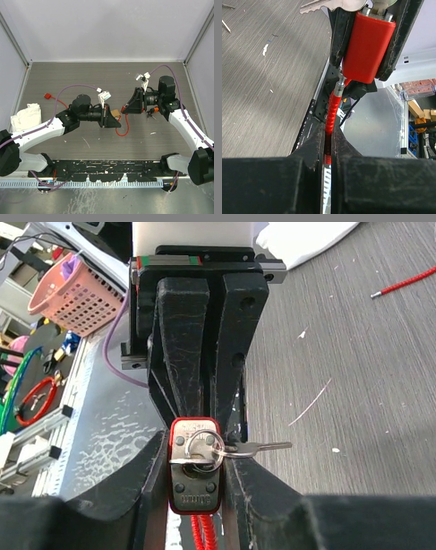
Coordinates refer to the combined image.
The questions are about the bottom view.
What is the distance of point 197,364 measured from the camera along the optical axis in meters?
0.182

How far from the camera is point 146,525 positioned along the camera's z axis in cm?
7.8

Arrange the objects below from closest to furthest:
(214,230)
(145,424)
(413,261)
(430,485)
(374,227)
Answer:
1. (214,230)
2. (430,485)
3. (413,261)
4. (374,227)
5. (145,424)

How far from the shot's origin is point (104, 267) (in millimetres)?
828

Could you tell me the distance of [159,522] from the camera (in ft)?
0.332

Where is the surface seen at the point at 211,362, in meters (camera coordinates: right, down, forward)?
(-0.003, -0.012, 0.187)

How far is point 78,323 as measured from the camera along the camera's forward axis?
40.08 inches

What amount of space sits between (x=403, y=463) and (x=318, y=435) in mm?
98

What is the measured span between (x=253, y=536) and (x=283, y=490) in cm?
2.7

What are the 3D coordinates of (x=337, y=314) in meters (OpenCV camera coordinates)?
(0.165, -0.099, 0.498)

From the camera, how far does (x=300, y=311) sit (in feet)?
1.798

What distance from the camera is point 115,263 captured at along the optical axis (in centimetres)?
81.5

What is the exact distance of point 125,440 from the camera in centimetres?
66.4

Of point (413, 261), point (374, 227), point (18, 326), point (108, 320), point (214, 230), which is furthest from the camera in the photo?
point (18, 326)

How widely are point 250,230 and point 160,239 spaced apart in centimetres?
4.3

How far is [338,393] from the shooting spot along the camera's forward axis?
0.434 meters

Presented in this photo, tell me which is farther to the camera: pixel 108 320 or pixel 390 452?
pixel 108 320

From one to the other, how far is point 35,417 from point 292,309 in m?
0.846

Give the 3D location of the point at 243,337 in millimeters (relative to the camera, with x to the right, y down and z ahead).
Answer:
(13, -25, 181)

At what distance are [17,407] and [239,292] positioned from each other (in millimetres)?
1255

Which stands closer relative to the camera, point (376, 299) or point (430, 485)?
point (430, 485)

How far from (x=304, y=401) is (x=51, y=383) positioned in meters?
0.903
